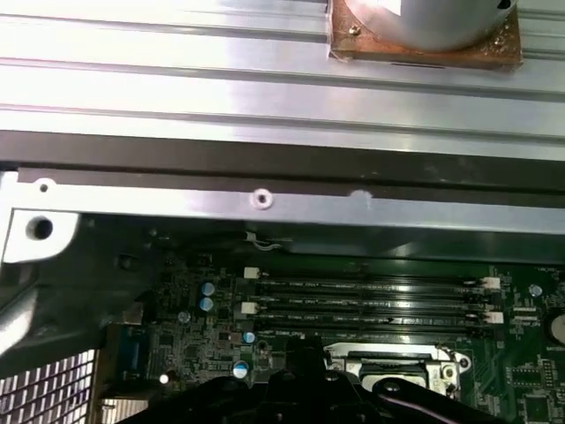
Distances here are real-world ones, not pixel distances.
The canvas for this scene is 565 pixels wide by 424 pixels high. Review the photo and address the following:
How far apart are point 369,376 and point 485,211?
156 millimetres

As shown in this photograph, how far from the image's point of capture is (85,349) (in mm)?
164

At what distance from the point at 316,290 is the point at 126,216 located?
0.159 metres

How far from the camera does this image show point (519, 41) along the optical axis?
0.286 metres

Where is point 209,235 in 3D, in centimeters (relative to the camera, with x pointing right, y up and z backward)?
(-3.5, -1.0, -17.3)

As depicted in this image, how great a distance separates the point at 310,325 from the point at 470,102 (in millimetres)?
219

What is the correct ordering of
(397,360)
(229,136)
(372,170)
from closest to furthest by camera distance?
(372,170) → (397,360) → (229,136)

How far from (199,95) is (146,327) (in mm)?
173

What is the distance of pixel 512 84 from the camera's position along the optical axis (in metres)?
0.285

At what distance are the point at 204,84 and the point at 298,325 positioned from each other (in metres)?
0.193

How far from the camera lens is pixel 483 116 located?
27.8 cm

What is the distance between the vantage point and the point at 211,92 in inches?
10.72

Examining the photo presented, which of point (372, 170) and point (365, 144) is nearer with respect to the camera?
point (372, 170)

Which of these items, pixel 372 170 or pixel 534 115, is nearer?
pixel 372 170

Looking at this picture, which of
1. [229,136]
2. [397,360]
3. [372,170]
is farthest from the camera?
[229,136]

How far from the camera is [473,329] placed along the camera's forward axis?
0.219 m

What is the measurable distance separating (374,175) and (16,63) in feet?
1.041

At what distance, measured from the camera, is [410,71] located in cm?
28.3

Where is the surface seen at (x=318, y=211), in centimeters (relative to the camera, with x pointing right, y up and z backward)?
(0.9, 0.1, -8.1)

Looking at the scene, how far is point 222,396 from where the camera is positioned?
0.100 meters

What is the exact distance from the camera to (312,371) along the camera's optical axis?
11.7 cm

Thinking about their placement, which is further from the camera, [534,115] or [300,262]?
[534,115]

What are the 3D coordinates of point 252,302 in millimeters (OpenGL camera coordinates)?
(-17, -50, -204)
